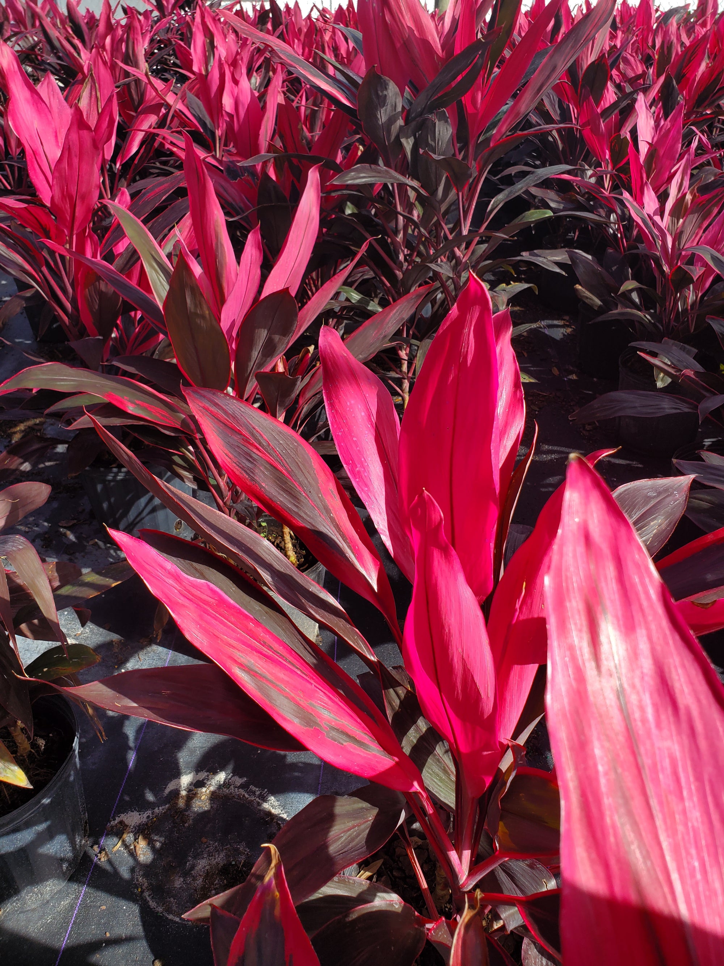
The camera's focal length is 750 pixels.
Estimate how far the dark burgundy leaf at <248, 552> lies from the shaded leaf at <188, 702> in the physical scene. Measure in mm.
136 millimetres
